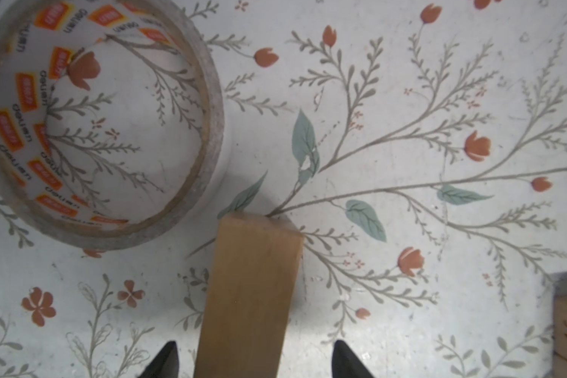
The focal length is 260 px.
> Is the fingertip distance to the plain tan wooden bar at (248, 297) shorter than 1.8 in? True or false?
True
